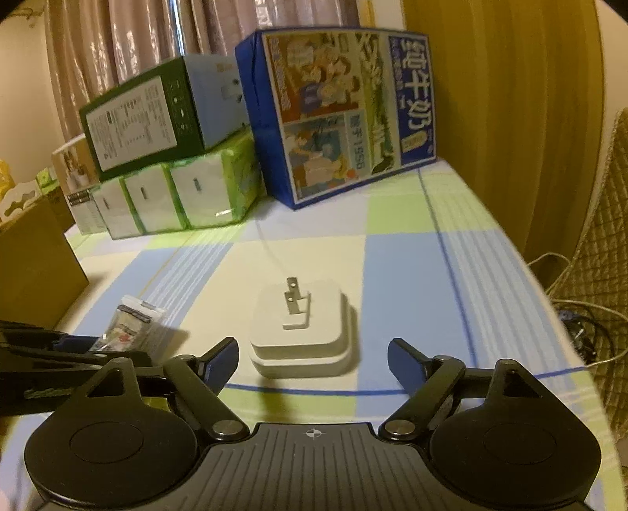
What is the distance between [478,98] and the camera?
16.10 inches

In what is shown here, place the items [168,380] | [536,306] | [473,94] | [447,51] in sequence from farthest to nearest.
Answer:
[473,94]
[447,51]
[536,306]
[168,380]

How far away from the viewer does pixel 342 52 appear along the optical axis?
28.7 centimetres

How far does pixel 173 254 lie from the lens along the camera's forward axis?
32.8cm

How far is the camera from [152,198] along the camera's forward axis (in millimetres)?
348

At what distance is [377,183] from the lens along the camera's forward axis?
15.69 inches

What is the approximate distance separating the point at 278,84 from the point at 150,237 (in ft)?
0.89

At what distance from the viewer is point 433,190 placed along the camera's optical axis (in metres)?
0.36

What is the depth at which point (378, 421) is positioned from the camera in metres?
0.15

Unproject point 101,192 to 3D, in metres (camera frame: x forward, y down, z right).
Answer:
(0.348, -0.121, -0.319)

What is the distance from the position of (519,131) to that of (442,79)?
197mm

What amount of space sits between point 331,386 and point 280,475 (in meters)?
0.13

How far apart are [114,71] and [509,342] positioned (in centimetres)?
184.9

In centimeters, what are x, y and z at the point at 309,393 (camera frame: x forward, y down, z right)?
(16.7, 7.3, -0.2)

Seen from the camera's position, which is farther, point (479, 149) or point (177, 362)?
point (479, 149)

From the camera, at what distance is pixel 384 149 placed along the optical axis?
0.39 meters

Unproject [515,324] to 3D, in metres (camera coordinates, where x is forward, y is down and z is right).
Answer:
(0.175, 0.038, 0.148)

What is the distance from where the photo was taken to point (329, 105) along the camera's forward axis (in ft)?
1.04

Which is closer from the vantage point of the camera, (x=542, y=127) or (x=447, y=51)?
(x=447, y=51)

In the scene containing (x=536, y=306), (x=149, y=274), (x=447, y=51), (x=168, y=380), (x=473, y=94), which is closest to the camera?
(x=168, y=380)

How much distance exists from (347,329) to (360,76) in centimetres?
32.0

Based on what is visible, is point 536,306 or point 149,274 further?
point 149,274

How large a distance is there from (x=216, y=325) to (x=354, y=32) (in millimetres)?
372
